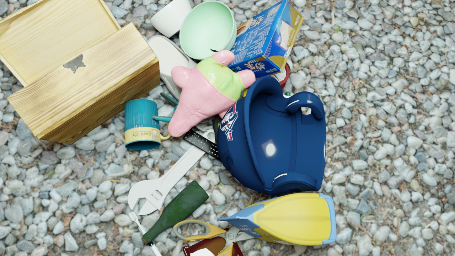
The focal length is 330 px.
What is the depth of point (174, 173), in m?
0.785
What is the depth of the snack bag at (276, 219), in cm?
68.0
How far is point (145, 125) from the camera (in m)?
0.756
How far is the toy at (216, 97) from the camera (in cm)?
74.8
